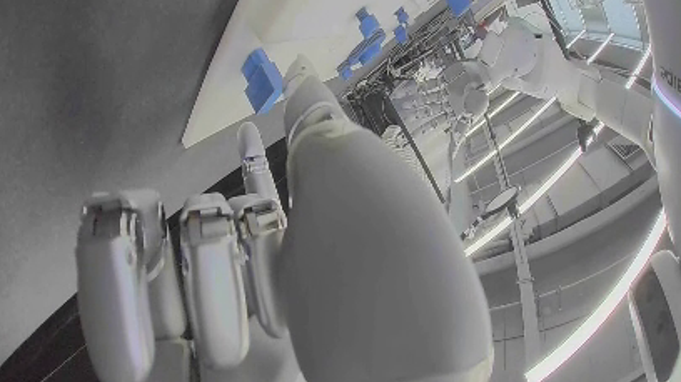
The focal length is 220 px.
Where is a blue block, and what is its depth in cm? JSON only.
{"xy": [264, 82], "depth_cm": 12.5}
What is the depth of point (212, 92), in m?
0.134
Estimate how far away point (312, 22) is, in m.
0.113
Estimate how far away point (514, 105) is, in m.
3.592
